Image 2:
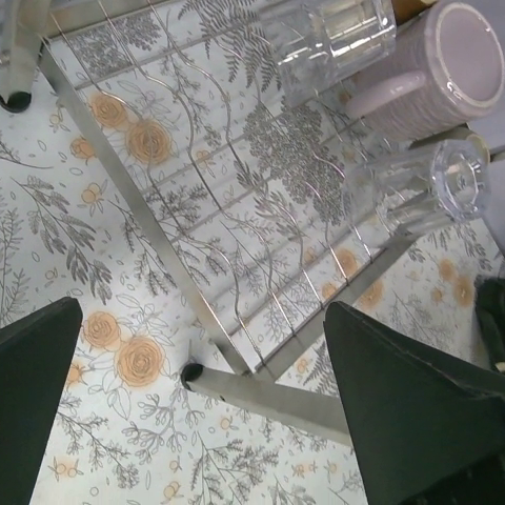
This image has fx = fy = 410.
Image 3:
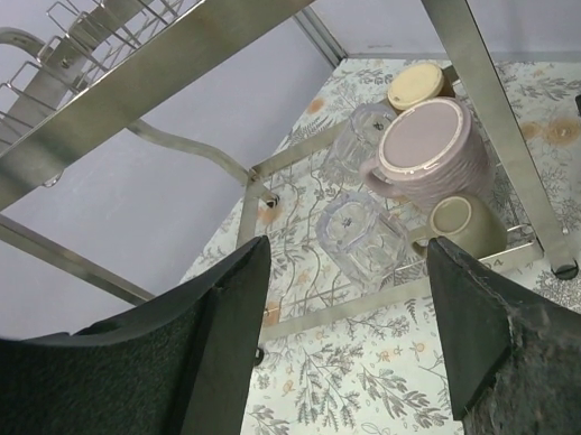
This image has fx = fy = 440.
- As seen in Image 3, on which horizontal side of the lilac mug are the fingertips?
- Left.
